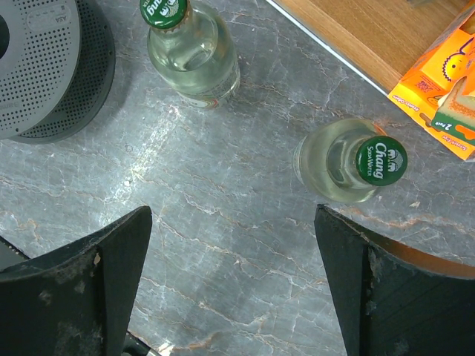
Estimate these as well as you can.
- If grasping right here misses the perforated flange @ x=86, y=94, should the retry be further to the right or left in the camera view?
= left
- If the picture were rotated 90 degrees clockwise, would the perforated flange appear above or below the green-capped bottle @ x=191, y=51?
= above
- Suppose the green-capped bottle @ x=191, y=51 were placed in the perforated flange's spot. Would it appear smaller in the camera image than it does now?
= yes
